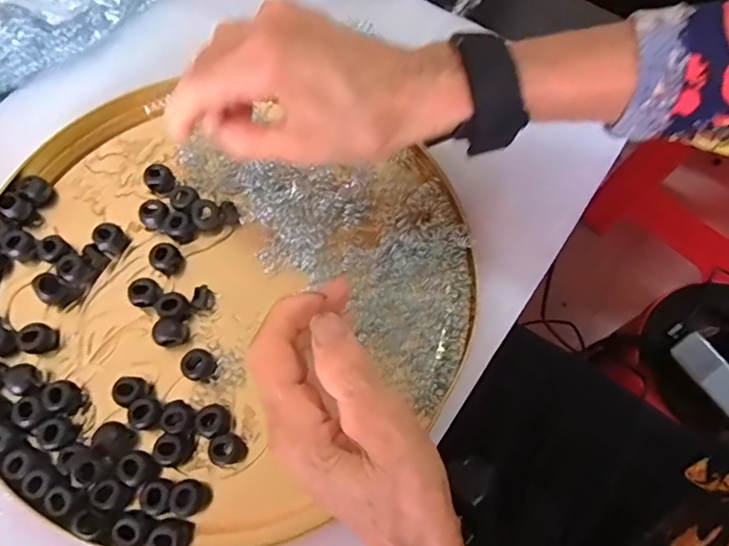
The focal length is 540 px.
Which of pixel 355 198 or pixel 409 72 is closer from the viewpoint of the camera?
pixel 409 72

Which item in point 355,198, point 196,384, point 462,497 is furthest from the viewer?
point 355,198

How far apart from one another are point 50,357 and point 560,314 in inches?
35.56

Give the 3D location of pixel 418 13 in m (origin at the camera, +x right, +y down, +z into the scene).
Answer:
(0.041, -0.198, 0.408)

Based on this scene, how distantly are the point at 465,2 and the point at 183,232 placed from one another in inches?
11.07

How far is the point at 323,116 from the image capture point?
25.5 cm

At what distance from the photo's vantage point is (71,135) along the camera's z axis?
14.51 inches

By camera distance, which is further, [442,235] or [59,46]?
[59,46]

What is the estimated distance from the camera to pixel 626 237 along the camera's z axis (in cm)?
98.7

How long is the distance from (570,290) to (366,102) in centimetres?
88.6

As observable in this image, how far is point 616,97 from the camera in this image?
25.0 cm

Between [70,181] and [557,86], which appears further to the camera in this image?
[70,181]

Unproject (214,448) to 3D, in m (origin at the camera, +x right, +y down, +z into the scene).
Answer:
(-0.078, 0.092, 0.289)

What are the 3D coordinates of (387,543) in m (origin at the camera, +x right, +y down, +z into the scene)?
(0.010, 0.111, 0.221)

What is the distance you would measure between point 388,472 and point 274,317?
84mm

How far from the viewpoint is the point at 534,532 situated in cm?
41.2

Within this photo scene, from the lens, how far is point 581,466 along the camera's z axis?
0.437m

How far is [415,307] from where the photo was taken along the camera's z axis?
0.316 meters

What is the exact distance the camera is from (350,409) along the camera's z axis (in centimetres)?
22.1

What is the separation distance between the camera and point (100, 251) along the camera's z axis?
33.5cm

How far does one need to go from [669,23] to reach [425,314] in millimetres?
190

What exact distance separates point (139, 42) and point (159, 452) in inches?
11.99

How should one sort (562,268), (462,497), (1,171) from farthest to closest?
(562,268), (1,171), (462,497)
